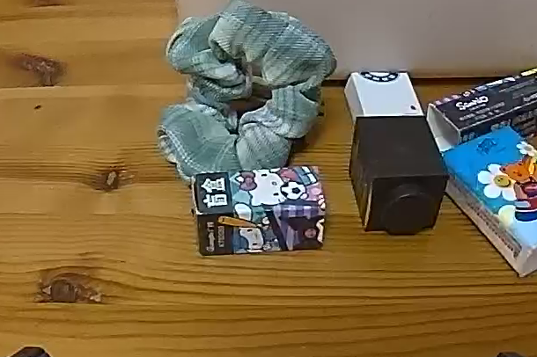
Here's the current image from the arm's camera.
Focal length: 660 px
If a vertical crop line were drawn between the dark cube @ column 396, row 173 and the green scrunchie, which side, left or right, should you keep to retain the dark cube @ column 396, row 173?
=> right
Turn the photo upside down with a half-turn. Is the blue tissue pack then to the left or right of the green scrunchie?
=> left
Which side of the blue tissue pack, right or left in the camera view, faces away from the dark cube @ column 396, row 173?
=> right
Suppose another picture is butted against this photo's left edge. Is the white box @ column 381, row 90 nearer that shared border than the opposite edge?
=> no
